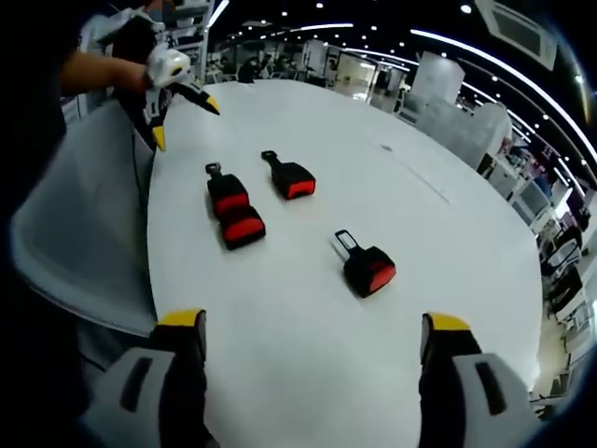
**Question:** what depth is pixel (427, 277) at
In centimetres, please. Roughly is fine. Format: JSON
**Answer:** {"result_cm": 23}

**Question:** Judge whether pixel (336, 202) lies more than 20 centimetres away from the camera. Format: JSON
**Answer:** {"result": true}

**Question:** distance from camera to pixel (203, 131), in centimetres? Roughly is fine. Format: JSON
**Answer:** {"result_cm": 45}

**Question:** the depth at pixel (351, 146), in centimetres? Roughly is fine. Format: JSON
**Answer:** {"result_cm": 49}

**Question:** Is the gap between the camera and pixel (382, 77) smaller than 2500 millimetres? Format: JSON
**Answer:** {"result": false}

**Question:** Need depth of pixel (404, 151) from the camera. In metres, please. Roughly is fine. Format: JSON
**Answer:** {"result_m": 0.55}

